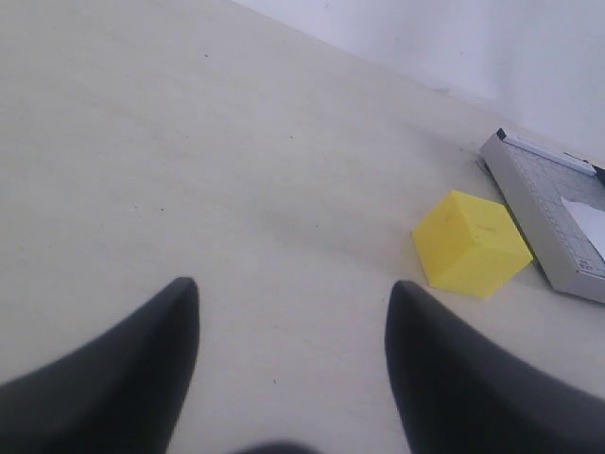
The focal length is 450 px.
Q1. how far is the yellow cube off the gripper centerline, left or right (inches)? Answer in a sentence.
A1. Compared with the fingertips, the yellow cube sits off to the side by 5.5 inches right.

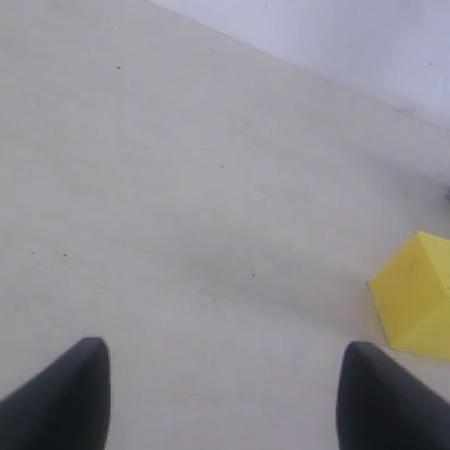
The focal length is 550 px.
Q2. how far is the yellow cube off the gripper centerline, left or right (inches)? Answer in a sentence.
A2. Compared with the fingertips, the yellow cube sits off to the side by 5.5 inches right.

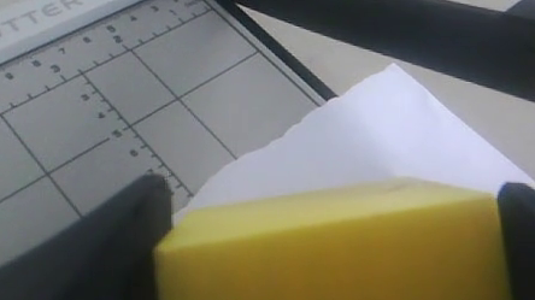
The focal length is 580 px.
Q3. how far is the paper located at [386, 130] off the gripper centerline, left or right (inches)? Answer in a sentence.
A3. Compared with the fingertips, the paper sits off to the side by 0.8 inches right.

